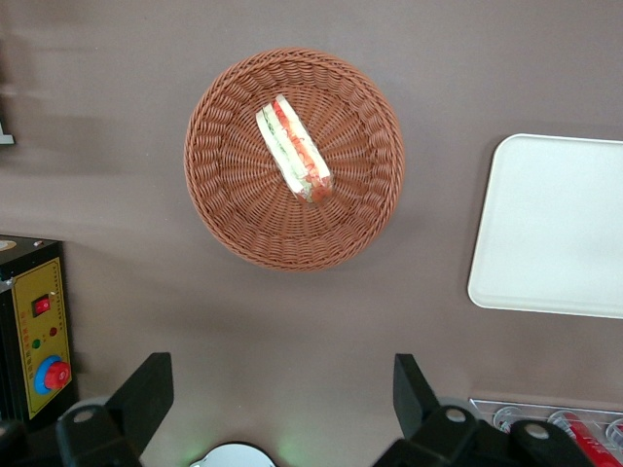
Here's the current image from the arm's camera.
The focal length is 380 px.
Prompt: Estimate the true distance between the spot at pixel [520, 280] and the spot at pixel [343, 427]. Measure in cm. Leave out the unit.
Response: 39.2

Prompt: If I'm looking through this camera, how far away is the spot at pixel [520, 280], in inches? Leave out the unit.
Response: 23.0

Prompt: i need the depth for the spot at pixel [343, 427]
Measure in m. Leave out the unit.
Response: 0.670

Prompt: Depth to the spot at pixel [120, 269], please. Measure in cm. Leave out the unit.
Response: 60.7

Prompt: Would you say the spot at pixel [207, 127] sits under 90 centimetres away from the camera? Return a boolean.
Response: true

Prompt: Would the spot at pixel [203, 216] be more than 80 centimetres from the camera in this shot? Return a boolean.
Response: false

